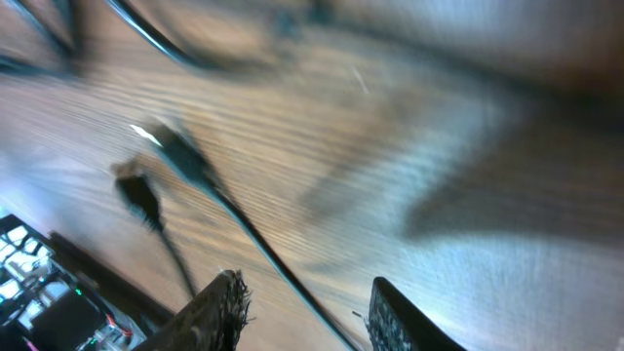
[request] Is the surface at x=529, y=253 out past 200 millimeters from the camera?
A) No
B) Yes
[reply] A
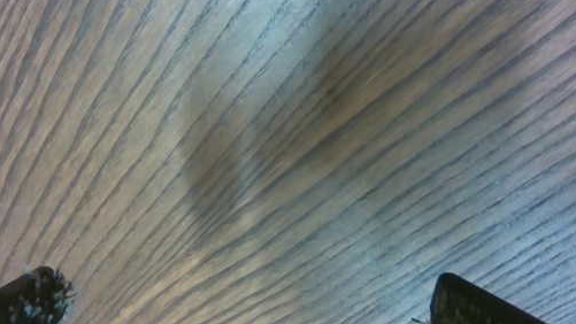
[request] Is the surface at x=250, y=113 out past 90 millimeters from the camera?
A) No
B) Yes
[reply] B
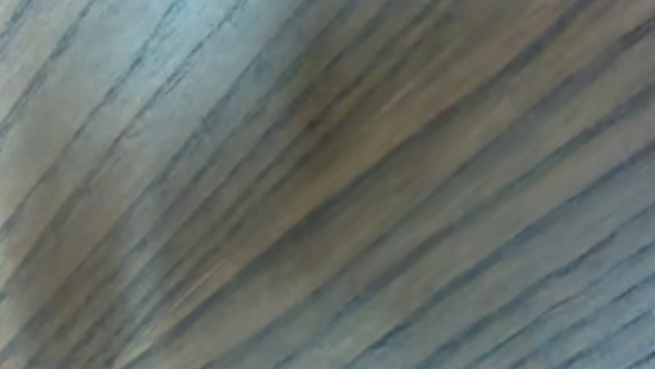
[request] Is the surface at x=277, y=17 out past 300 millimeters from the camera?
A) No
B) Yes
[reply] A
